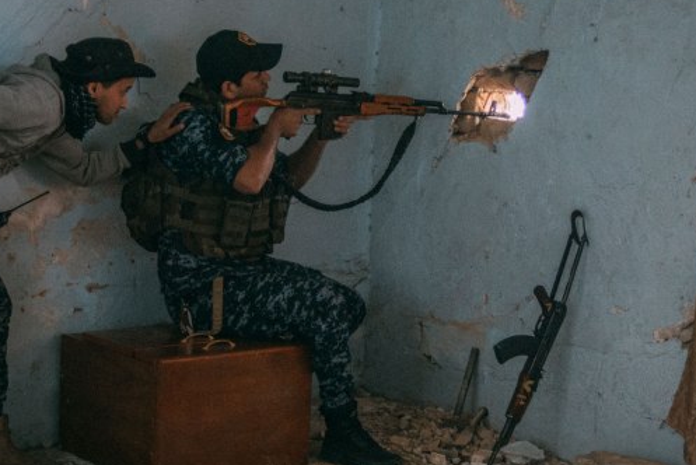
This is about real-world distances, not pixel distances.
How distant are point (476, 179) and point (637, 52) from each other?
3.02ft

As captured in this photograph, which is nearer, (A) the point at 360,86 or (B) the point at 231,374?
(B) the point at 231,374

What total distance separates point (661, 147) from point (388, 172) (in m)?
1.10

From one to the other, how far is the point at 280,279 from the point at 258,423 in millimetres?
527

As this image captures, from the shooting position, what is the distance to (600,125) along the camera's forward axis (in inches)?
185

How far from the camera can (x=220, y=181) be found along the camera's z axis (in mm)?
4660

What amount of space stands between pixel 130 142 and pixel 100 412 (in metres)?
0.96

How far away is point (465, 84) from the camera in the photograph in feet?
17.0

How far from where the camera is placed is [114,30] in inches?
191

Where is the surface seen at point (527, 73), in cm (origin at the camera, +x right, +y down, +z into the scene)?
(69, -61, 497)

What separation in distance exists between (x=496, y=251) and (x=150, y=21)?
1.57 m

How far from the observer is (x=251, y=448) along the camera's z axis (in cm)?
466

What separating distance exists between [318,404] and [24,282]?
1377 millimetres

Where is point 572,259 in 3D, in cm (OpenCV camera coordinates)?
(84, 10, 484)

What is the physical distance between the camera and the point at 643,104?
4546mm

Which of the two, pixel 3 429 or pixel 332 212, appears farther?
pixel 332 212

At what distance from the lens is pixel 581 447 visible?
4.79m

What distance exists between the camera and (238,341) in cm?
475

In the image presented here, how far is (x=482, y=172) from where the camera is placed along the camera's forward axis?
16.9 ft

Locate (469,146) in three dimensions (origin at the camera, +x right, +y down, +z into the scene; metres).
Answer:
(0.49, -0.35, 5.21)

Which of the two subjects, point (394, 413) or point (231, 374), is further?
point (394, 413)
